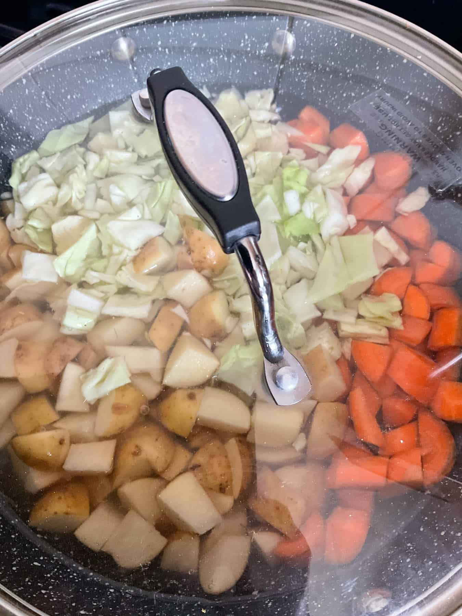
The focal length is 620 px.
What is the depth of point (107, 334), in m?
0.348
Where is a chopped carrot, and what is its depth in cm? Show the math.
Position in the image: (435, 448)
Edge pixels: (429, 411), (438, 480)
Span in pixels = √((438 - 429)² + (480 - 411)²) = 70 px
Real span ≈ 3.8 cm
Depth = focal length × real span / span in pixels = 620 × 3.8 / 70 = 33.7 cm
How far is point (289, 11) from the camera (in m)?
0.412
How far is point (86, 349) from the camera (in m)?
0.347
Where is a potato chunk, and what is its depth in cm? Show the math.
Position in the image: (61, 508)
Edge pixels: (30, 525), (87, 492)
Span in pixels = √((87 - 30)² + (525 - 492)²) = 66 px
Real span ≈ 3.5 cm
Depth = focal length × real span / span in pixels = 620 × 3.5 / 66 = 32.9 cm
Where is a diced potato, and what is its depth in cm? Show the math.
Position in the image: (142, 453)
Edge pixels: (113, 478), (166, 432)
Span in pixels = √((166 - 113)² + (478 - 432)²) = 70 px
Real span ≈ 3.8 cm
Depth = focal length × real span / span in pixels = 620 × 3.8 / 70 = 33.7 cm
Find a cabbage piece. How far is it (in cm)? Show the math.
Position in the image: (78, 255)
Edge pixels: (63, 278), (96, 227)
Span in pixels = √((96 - 63)² + (278 - 227)²) = 61 px
Real span ≈ 3.5 cm
Depth = focal length × real span / span in pixels = 620 × 3.5 / 61 = 35.6 cm
